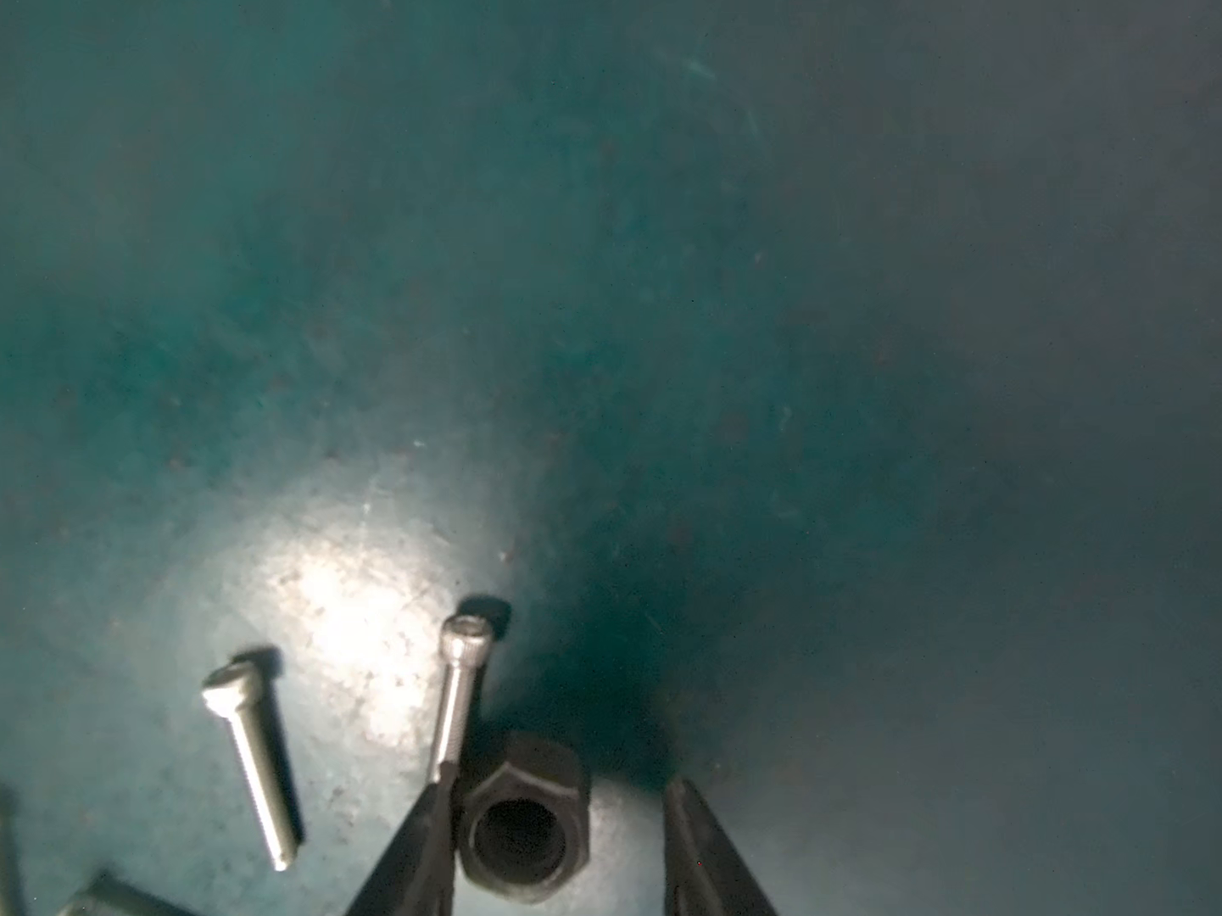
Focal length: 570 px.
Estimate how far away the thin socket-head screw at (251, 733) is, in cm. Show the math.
Physical size: about 3.4 cm
Edge pixels: (224, 667), (296, 840)
Apparent size = sqrt((296 - 224)^2 + (840 - 667)^2) = 187 px
Distance from the camera = focal length * physical size / apparent size = 570 * 3.4 / 187 = 10.4 cm
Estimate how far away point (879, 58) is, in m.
0.083
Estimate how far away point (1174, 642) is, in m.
0.093
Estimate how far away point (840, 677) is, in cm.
9.7
